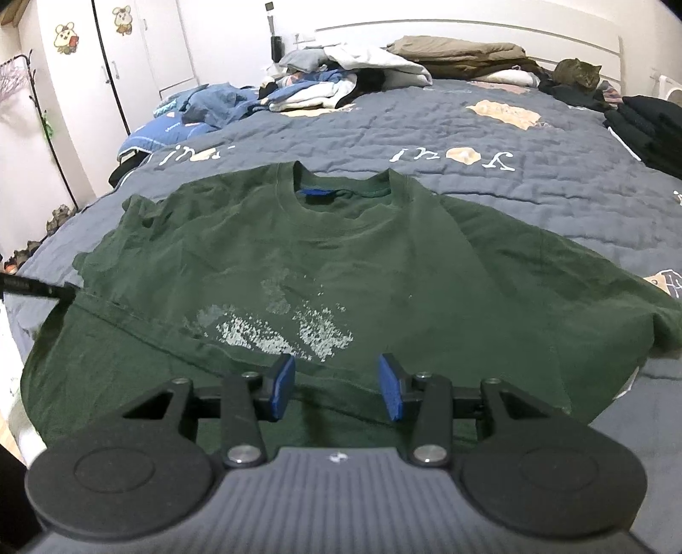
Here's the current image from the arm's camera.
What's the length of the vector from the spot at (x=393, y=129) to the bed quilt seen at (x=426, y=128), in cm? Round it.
7
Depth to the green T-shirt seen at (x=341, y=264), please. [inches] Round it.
11
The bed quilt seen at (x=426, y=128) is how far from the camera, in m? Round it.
0.57
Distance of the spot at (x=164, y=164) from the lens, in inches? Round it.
25
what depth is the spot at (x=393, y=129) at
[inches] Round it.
23
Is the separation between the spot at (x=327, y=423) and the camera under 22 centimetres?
yes
